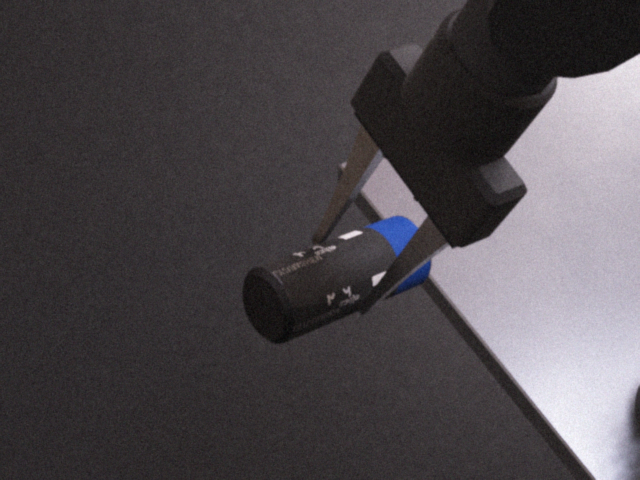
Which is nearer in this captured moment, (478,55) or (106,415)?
(478,55)

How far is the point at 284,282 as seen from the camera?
756 mm

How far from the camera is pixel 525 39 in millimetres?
578

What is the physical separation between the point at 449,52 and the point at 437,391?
3.846ft

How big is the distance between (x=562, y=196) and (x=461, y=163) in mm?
413

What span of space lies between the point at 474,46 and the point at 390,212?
43.6cm

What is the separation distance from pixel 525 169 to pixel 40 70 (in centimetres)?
121.5

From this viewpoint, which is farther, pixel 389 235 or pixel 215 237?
pixel 215 237

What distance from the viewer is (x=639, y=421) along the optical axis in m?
0.933

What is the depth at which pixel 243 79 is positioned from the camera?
2056mm

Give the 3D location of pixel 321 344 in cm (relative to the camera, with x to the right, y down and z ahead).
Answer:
(0.2, 15.8, 178.4)

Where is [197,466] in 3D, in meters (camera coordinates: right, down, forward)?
(-0.174, 0.322, 1.676)

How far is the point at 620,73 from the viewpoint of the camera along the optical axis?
1.134 meters

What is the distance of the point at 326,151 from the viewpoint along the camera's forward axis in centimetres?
197.7

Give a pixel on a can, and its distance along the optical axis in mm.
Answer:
[326, 280], 772 mm

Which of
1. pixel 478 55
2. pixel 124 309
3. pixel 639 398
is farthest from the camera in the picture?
pixel 124 309

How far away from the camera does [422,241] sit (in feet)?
2.384

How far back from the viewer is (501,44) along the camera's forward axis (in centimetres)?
58.3
